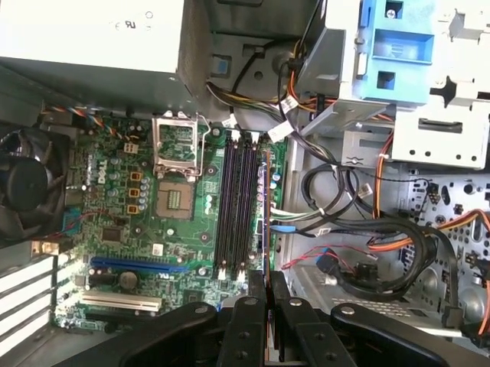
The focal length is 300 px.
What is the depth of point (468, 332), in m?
0.215
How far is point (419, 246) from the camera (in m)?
0.241
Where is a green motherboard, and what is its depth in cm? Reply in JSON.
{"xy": [132, 217], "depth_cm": 34.1}
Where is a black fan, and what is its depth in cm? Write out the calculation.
Location: (34, 154)
Edges: (34, 128), (34, 237)
Size in pixels = 237 - 128 = 109 px
Real size ~ 9.1 cm
Distance from the camera = focal length * real size / size in pixels = 300 * 9.1 / 109 = 25.0 cm
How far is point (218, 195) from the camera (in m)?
0.340
